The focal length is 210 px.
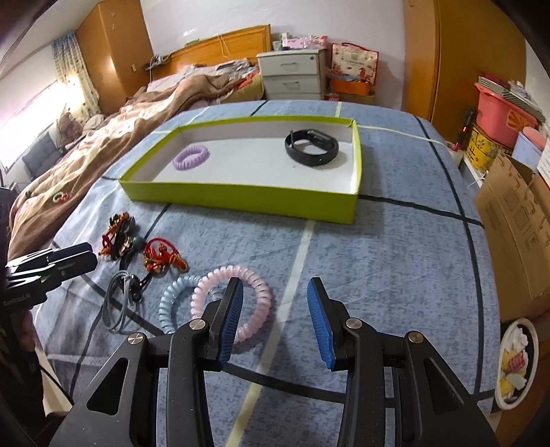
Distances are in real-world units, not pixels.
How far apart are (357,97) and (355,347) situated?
1641 mm

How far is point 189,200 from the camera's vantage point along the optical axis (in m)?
0.197

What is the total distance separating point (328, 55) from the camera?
1.094 metres

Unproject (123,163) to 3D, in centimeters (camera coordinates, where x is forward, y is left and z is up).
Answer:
(32.7, 29.6, 13.4)

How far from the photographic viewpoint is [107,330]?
12.4 cm

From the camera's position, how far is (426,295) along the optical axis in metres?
0.115

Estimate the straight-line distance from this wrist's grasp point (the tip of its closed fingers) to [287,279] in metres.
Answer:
0.017

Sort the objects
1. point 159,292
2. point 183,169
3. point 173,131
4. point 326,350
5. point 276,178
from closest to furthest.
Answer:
point 326,350, point 159,292, point 276,178, point 183,169, point 173,131

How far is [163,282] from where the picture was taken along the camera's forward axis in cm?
15.3

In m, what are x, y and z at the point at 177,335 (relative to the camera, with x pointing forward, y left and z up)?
(0.069, 0.037, -0.040)

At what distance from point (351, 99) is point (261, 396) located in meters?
1.665

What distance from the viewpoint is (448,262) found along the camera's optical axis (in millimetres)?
125

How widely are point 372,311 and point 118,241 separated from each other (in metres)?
0.233

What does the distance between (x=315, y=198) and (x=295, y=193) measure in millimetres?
15

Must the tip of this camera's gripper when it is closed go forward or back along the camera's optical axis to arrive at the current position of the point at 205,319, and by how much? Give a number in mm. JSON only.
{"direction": "back", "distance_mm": 46}

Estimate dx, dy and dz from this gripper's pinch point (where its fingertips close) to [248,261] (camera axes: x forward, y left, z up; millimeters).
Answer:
(27, 20, 14)

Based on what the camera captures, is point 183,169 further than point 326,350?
Yes

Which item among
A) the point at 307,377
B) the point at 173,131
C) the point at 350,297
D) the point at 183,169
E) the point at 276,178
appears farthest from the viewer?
the point at 173,131

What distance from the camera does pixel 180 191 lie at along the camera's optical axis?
188 millimetres

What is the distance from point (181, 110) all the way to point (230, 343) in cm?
88.3

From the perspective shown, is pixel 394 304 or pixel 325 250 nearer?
pixel 394 304

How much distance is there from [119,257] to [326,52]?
1687 millimetres

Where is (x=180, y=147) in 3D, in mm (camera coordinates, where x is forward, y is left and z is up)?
(309, 155, 139)

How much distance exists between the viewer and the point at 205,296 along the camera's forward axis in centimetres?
13.5

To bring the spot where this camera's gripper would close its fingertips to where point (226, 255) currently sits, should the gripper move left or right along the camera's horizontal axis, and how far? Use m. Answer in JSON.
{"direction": "left", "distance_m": 0.038}

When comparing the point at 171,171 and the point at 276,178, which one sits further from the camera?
the point at 171,171

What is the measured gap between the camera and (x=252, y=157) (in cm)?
24.4
